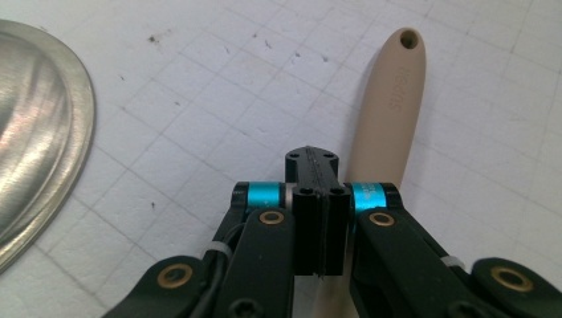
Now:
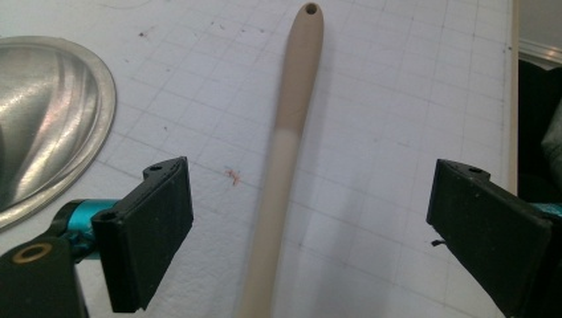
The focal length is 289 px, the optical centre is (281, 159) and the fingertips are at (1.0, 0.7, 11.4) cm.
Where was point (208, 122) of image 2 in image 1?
[221, 207]
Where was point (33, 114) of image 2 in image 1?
out of view
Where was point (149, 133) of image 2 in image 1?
[126, 209]
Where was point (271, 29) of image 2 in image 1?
[339, 59]
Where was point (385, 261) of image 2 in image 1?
out of view
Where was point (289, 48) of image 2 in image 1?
[368, 97]
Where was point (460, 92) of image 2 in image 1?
out of view
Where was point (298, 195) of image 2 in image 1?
out of view
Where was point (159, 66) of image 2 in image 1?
[166, 95]
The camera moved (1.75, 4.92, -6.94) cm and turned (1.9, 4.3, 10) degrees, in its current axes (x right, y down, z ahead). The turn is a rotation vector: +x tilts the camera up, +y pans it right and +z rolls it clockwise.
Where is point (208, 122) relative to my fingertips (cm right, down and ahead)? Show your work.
Match in image 1: (221, 207)
Lens distortion: small
Without the rotation = (221, 207) rotated by (-1.9, -4.3, -10) degrees = (208, 230)
Shift in y = 230 − 122 = 108 px
Pixels from centre = 230 − 159 = 71 px
Depth = (focal length × move down − pixels from centre × move ahead) / shift = (289 × 4.92 − 71 × (-6.94)) / 108 = (1421.88 − (-492.74)) / 108 = 1914.62 / 108 = 17.7 cm
Right of the camera = (x − centre x) × depth / focal length = (208 − 281) × 17.7 / 289 = -4.5 cm
Down from the camera = (y − centre y) × depth / focal length = (122 − 159) × 17.7 / 289 = -2.3 cm
From the fingertips = (right, down, depth) − fingertips = (-4.5, -2.3, 17.7) − (1.0, 0.7, 11.4) = (-5.5, -3.0, 6.3) cm
Between the fingers? no
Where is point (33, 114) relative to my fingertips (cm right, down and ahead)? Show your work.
Match in image 1: out of view, so can't triangulate
Depth by eye ≈ 17.0 cm
Right of the camera = (x − centre x) × depth / focal length = (33 − 281) × 17.0 / 289 = -14.6 cm
Down from the camera = (y − centre y) × depth / focal length = (114 − 159) × 17.0 / 289 = -2.6 cm
From the fingertips = (right, down, depth) − fingertips = (-14.6, -2.6, 17.0) − (1.0, 0.7, 11.4) = (-15.6, -3.3, 5.6) cm
Between the fingers? no
